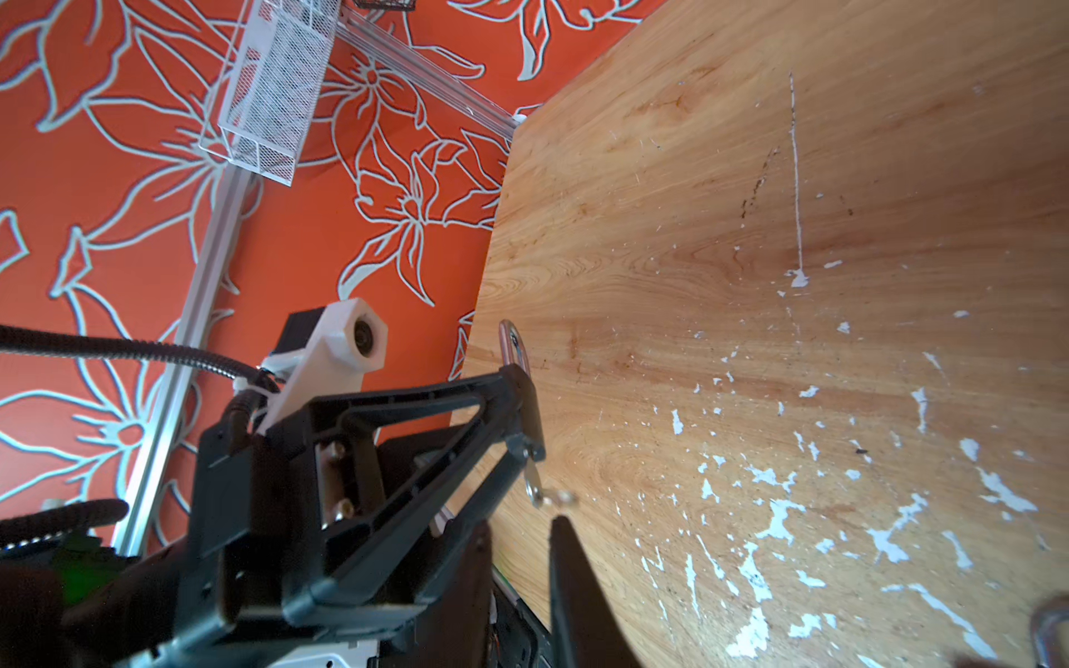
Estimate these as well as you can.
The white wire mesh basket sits 0.49 m from the camera.
